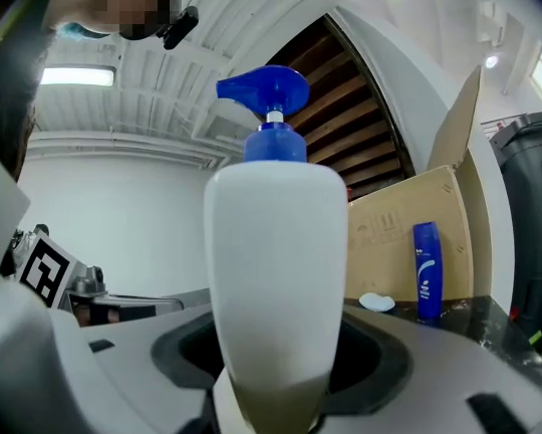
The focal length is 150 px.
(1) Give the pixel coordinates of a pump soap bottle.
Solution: (276, 273)
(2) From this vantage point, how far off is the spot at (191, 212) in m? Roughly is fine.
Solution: About 2.33 m.
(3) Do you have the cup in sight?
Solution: Nope.
